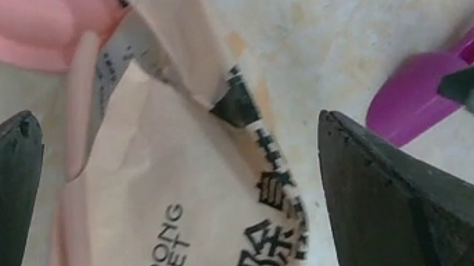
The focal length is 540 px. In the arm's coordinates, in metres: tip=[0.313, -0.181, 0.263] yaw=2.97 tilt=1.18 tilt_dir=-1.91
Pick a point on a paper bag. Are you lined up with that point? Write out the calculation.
Paper bag: at (178, 252)
Spot straight below the gripper: (106, 154)
Gap right in the picture ~ 0.029 m
Gap up in the picture ~ -0.040 m
Picture right, in the arm's axes = (cos(yaw), sin(yaw)) = (cos(2.97), sin(2.97)) = (-0.985, 0.171)
Picture up, in the arm's axes = (-sin(yaw), cos(yaw)) = (-0.171, -0.985)
Move = gap right * picture right + gap up * picture up = 0.029 * (-0.985, 0.171) + (-0.040) * (-0.171, -0.985) = (-0.022, 0.044) m
Target = tip + move = (0.313, -0.181) + (-0.022, 0.044) = (0.291, -0.137) m
Length of the move = sqrt((-0.022)**2 + 0.044**2) = 0.049 m
Lined up (within 0.02 m)? 0.049 >= 0.02, so no
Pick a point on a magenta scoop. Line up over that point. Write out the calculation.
Magenta scoop: at (406, 107)
Spot straight below the gripper: (106, 154)
Gap right in the picture ~ 0.302 m
Gap up in the picture ~ 0.065 m
Picture right, in the arm's axes = (cos(yaw), sin(yaw)) = (cos(2.97), sin(2.97)) = (-0.985, 0.171)
Picture up, in the arm's axes = (-sin(yaw), cos(yaw)) = (-0.171, -0.985)
Move = gap right * picture right + gap up * picture up = 0.302 * (-0.985, 0.171) + 0.065 * (-0.171, -0.985) = (-0.309, -0.012) m
Target = tip + move = (0.313, -0.181) + (-0.309, -0.012) = (0.004, -0.193) m
Length of the move = sqrt((-0.309)**2 + (-0.012)**2) = 0.309 m
Lined up before the move (within 0.02 m)? 0.309 >= 0.02, so no
